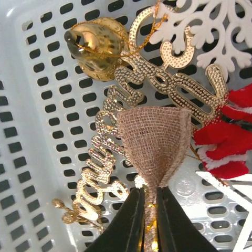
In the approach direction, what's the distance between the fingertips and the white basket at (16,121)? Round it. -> 5 centimetres
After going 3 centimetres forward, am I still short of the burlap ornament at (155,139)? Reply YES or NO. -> NO
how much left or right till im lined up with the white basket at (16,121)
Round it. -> left by 9 centimetres
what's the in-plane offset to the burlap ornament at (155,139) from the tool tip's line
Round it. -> right by 0 centimetres; up by 2 centimetres
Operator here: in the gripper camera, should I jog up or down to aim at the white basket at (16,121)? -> up
